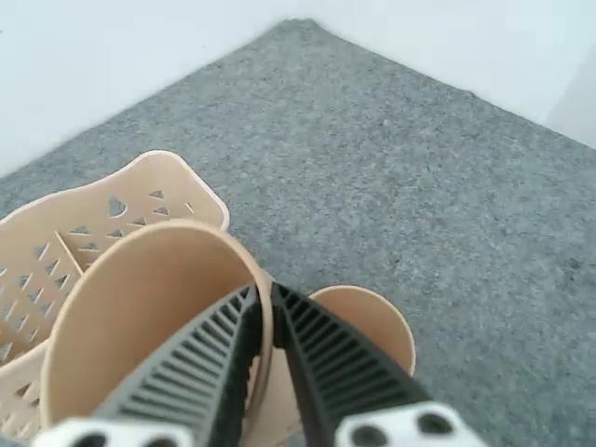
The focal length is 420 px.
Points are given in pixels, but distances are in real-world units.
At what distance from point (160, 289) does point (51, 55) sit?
0.365 metres

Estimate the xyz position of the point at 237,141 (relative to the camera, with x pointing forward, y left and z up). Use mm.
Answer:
(487, 69, 97)

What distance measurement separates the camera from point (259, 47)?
0.617 m

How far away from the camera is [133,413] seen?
80 mm

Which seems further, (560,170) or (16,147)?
(560,170)

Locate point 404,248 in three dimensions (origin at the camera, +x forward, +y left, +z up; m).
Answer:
(0.405, -0.104, -0.023)

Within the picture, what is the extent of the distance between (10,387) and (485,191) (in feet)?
1.462

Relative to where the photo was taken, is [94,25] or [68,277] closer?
[68,277]

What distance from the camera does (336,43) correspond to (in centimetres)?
63.9

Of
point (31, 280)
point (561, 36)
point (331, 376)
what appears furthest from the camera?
point (561, 36)

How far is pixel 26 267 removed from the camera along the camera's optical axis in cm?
22.9

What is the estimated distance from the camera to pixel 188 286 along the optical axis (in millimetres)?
169

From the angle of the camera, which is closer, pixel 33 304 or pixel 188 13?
pixel 33 304

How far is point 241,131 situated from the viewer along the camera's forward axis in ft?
1.635

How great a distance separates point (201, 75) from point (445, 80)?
1.110 feet

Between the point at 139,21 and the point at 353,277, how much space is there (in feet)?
1.211

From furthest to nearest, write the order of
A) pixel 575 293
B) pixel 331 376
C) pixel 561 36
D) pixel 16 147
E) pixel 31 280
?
pixel 561 36 → pixel 16 147 → pixel 575 293 → pixel 31 280 → pixel 331 376

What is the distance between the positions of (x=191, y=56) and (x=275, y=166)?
0.705ft

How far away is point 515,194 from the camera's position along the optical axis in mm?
460

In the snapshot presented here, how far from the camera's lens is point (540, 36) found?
0.494 meters

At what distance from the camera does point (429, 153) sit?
494 millimetres

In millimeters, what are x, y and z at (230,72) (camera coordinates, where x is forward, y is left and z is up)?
(574, 89, 208)

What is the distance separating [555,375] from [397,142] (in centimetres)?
28.8
